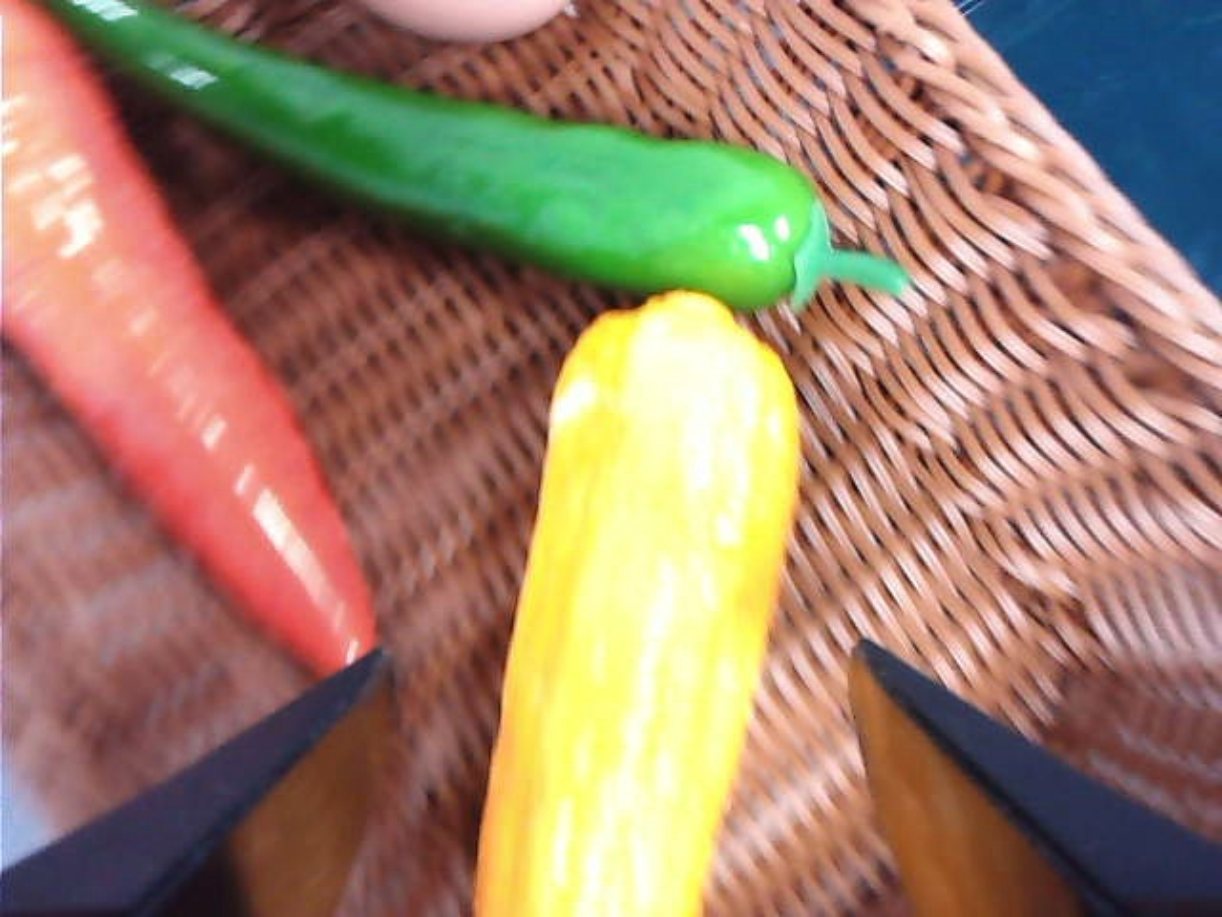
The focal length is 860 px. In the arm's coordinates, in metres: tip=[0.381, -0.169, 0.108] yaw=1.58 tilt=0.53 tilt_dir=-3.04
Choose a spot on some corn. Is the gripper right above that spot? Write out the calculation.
Corn: at (650, 612)
Spot straight below the gripper: (638, 659)
Error right in the image ≈ 0.002 m
Error up in the image ≈ 0.008 m
Image right, in the arm's axes = (cos(yaw), sin(yaw)) = (cos(1.58), sin(1.58)) = (-0.009, 1.000)
Image up, in the arm's axes = (-sin(yaw), cos(yaw)) = (-1.000, -0.009)
Move = error right * image right + error up * image up = 0.002 * (-0.009, 1.000) + 0.008 * (-1.000, -0.009) = (-0.008, 0.002) m
New position = tip + move = (0.381, -0.169) + (-0.008, 0.002) = (0.373, -0.167) m
Distance to move = sqrt((-0.008)^2 + 0.002^2) = 0.008 m
Lined up (within 0.02 m)? 0.008 < 0.02, so yes
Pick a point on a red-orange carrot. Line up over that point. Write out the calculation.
Red-orange carrot: at (172, 384)
Spot straight below the gripper: (638, 659)
Error right in the image ≈ -0.088 m
Error up in the image ≈ 0.051 m
Image right, in the arm's axes = (cos(yaw), sin(yaw)) = (cos(1.58), sin(1.58)) = (-0.009, 1.000)
Image up, in the arm's axes = (-sin(yaw), cos(yaw)) = (-1.000, -0.009)
Move = error right * image right + error up * image up = -0.088 * (-0.009, 1.000) + 0.051 * (-1.000, -0.009) = (-0.050, -0.088) m
New position = tip + move = (0.381, -0.169) + (-0.050, -0.088) = (0.331, -0.257) m
Distance to move = sqrt((-0.050)^2 + (-0.088)^2) = 0.101 m
Lined up to begin with (within 0.02 m)? 0.101 >= 0.02, so no
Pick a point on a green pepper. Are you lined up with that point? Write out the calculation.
Green pepper: at (535, 180)
Spot straight below the gripper: (638, 659)
Error right in the image ≈ -0.021 m
Error up in the image ≈ 0.093 m
Image right, in the arm's axes = (cos(yaw), sin(yaw)) = (cos(1.58), sin(1.58)) = (-0.009, 1.000)
Image up, in the arm's axes = (-sin(yaw), cos(yaw)) = (-1.000, -0.009)
Move = error right * image right + error up * image up = -0.021 * (-0.009, 1.000) + 0.093 * (-1.000, -0.009) = (-0.093, -0.022) m
New position = tip + move = (0.381, -0.169) + (-0.093, -0.022) = (0.288, -0.191) m
Distance to move = sqrt((-0.093)^2 + (-0.022)^2) = 0.096 m
Lined up (within 0.02 m)? 0.096 >= 0.02, so no
